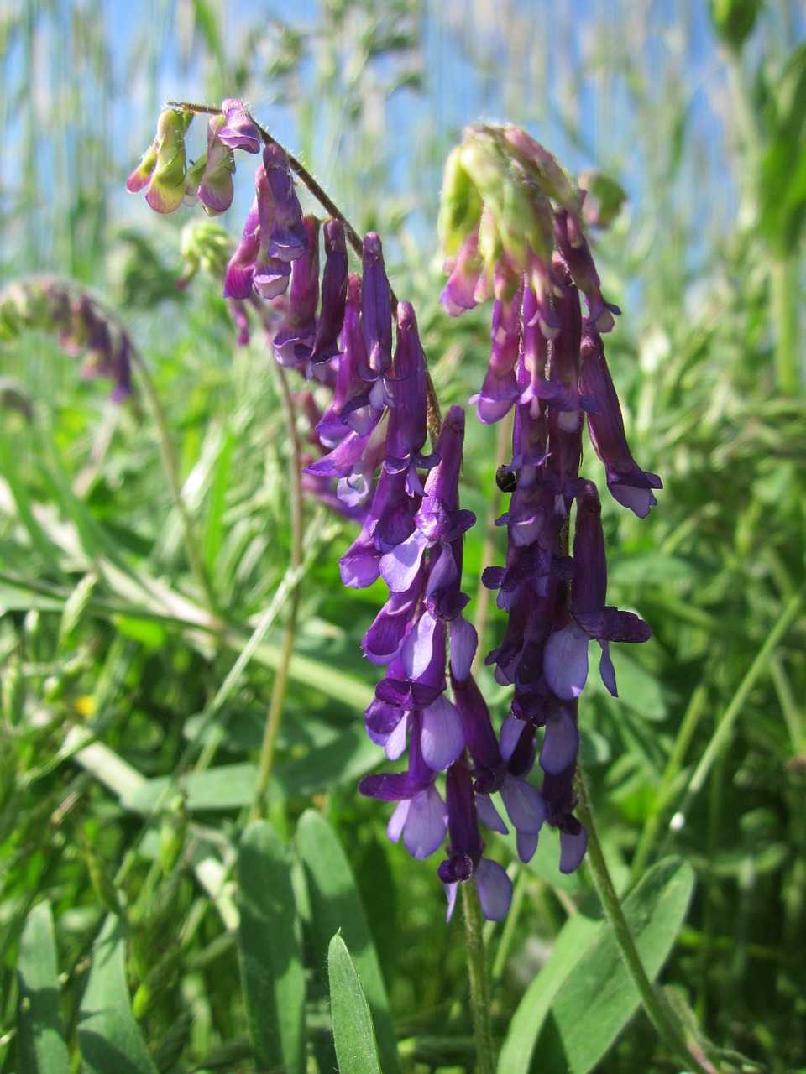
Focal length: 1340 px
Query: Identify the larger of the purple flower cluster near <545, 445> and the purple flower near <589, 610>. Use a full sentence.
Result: Of the purple flower cluster near <545, 445> and the purple flower near <589, 610>, the object with the longer maximum extent is the purple flower cluster.
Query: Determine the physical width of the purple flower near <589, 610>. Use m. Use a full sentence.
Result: The real-world width of the purple flower near <589, 610> is close to 0.006 m.
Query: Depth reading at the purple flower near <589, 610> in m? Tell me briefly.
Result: The depth of the purple flower near <589, 610> is 0.109 m.
